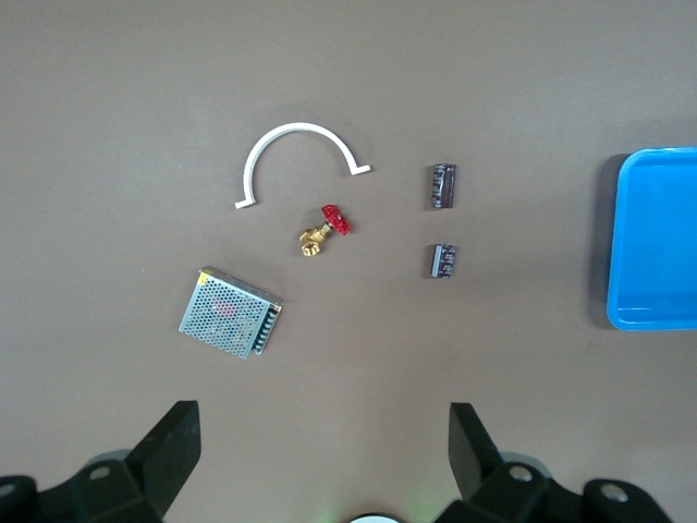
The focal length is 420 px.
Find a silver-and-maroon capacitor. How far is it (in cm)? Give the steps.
Pixel: (443, 171)
Edges: (442, 207), (445, 164)
Apparent span = √((445 − 442)² + (207 − 164)²) = 43 px
Real span ≈ 6.0 cm
Distance = focal length × real span ÷ apparent span = 420 × 6.0 ÷ 43 = 58.6 cm
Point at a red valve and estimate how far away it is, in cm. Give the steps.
Pixel: (340, 223)
Edges: (323, 206), (349, 231)
Apparent span = √((349 − 323)² + (231 − 206)²) = 36 px
Real span ≈ 5.1 cm
Distance = focal length × real span ÷ apparent span = 420 × 5.1 ÷ 36 = 59.5 cm
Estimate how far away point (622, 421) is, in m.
0.689
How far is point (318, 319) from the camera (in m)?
0.660
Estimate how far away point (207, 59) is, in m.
0.588
